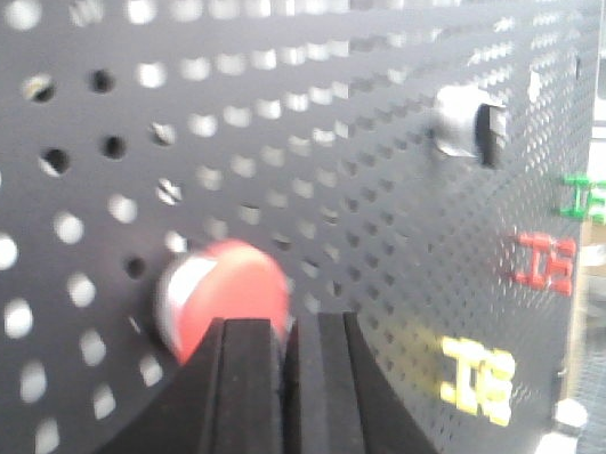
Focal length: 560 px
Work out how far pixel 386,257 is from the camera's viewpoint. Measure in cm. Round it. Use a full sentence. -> The photo places pixel 386,257 at a depth of 27 cm.
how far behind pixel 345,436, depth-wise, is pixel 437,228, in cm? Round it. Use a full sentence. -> Relative to the camera, pixel 437,228 is deeper than pixel 345,436 by 25 cm.
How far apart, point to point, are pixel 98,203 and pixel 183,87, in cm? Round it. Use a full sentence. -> The straight-line distance between pixel 98,203 and pixel 183,87 is 4 cm.
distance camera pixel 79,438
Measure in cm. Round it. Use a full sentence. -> The distance from the camera to pixel 79,438 is 15 cm.
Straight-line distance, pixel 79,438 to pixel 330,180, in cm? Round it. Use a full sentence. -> Pixel 79,438 and pixel 330,180 are 13 cm apart.
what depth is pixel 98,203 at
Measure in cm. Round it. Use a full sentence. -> The depth of pixel 98,203 is 14 cm.
